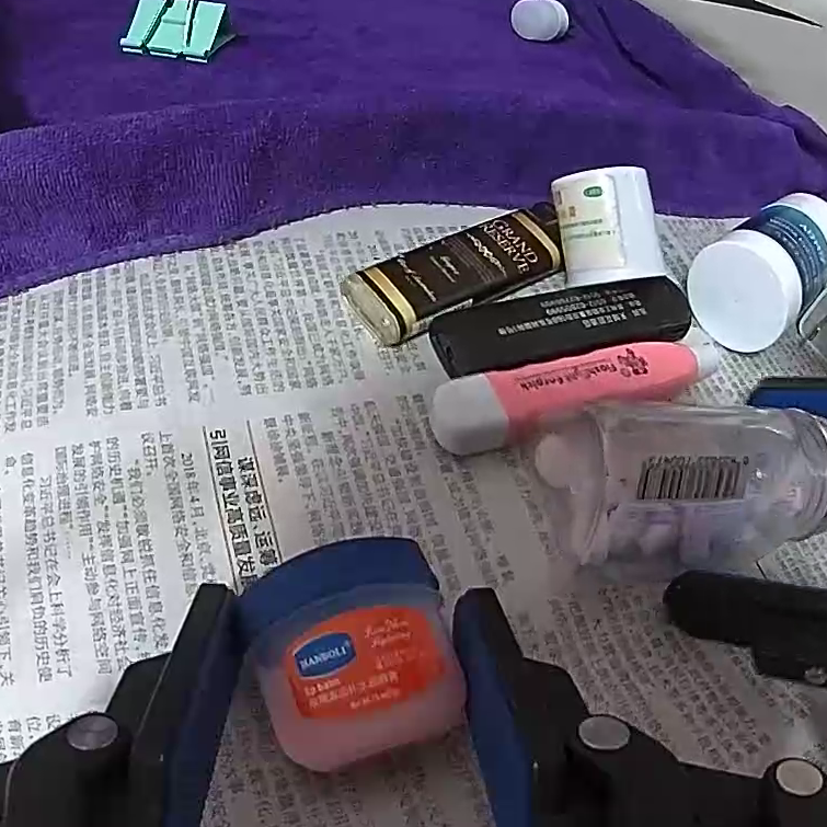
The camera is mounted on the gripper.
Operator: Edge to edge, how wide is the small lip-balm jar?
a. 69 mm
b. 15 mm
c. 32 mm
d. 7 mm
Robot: c
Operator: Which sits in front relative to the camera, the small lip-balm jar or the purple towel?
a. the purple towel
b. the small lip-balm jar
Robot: b
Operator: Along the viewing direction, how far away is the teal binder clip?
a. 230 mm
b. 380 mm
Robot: a
